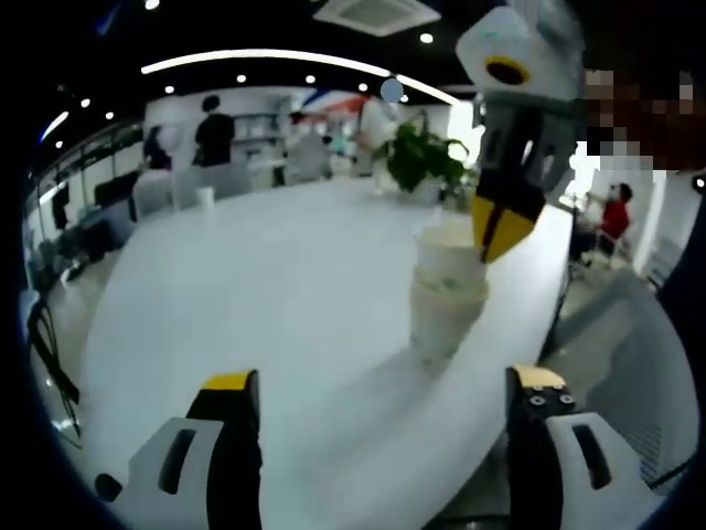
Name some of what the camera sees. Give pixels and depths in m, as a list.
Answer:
- green potted plant (425, 160): 0.727 m
- large white oval table (276, 287): 0.352 m

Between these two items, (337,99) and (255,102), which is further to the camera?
(337,99)

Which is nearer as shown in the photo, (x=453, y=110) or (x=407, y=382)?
(x=407, y=382)

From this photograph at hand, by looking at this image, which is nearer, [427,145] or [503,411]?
[503,411]

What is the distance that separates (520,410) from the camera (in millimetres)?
69

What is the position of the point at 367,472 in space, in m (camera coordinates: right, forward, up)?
(-0.007, 0.139, -0.164)

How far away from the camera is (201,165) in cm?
168.5

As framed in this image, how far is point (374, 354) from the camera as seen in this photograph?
256mm

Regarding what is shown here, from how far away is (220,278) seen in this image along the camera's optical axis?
359mm

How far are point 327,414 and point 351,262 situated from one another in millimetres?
295

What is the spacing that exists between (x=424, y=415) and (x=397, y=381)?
0.048 m

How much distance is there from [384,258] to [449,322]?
0.282 meters

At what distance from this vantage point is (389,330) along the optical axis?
0.291 m

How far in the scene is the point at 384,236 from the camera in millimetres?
557

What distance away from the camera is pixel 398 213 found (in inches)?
28.99

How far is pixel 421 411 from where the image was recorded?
0.195 meters

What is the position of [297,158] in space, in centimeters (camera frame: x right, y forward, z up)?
(-87.5, 228.5, 123.6)

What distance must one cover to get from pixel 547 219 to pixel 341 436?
1335 mm
